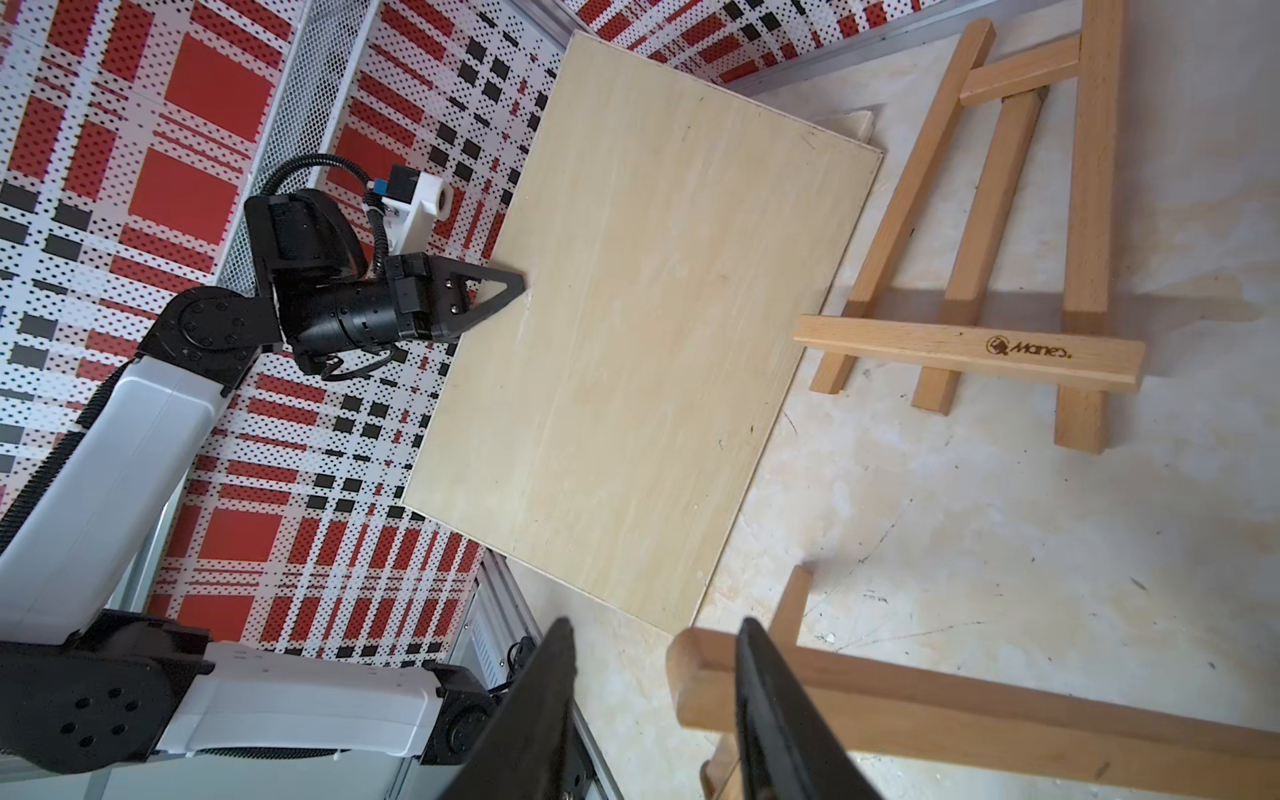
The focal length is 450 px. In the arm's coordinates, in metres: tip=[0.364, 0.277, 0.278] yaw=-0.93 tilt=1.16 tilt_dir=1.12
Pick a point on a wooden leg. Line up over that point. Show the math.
Wooden leg: at (891, 709)
Where the gripper would land: (807, 651)
Offset right in the image ≈ 0.019 m
Offset up in the image ≈ -0.013 m
Image right, in the arm's axes = (cos(yaw), sin(yaw)) = (cos(-0.93), sin(-0.93)) = (0.598, -0.802)
Image up, in the arm's axes = (-sin(yaw), cos(yaw)) = (0.802, 0.598)
Move = offset right × image right + offset up × image up = 0.019 × (0.598, -0.802) + (-0.013) × (0.802, 0.598) = (0.001, -0.023) m
Target = tip + move = (0.364, 0.277) + (0.001, -0.023) = (0.365, 0.254) m
Length of the move = √(0.001² + (-0.023)²) = 0.023 m
Lined up before the move (within 0.02 m)? 0.023 ≥ 0.02, so no
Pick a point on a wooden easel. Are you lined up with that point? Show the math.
Wooden easel: at (1077, 359)
Where the gripper would land: (807, 651)
Offset right in the image ≈ 0.088 m
Offset up in the image ≈ 0.123 m
Image right, in the arm's axes = (cos(yaw), sin(yaw)) = (cos(-0.93), sin(-0.93)) = (0.598, -0.802)
Image up, in the arm's axes = (-sin(yaw), cos(yaw)) = (0.802, 0.598)
Move = offset right × image right + offset up × image up = 0.088 × (0.598, -0.802) + 0.123 × (0.802, 0.598) = (0.151, 0.003) m
Target = tip + move = (0.364, 0.277) + (0.151, 0.003) = (0.515, 0.280) m
Length of the move = √(0.151² + 0.003²) = 0.151 m
Lined up (within 0.02 m)? 0.151 ≥ 0.02, so no
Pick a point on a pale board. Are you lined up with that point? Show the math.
Pale board: at (682, 218)
Where the gripper would land: (807, 651)
Offset right in the image ≈ -0.114 m
Offset up in the image ≈ 0.326 m
Image right, in the arm's axes = (cos(yaw), sin(yaw)) = (cos(-0.93), sin(-0.93)) = (0.598, -0.802)
Image up, in the arm's axes = (-sin(yaw), cos(yaw)) = (0.802, 0.598)
Move = offset right × image right + offset up × image up = -0.114 × (0.598, -0.802) + 0.326 × (0.802, 0.598) = (0.193, 0.286) m
Target = tip + move = (0.364, 0.277) + (0.193, 0.286) = (0.557, 0.563) m
Length of the move = √(0.193² + 0.286²) = 0.345 m
Lined up (within 0.02 m)? 0.345 ≥ 0.02, so no
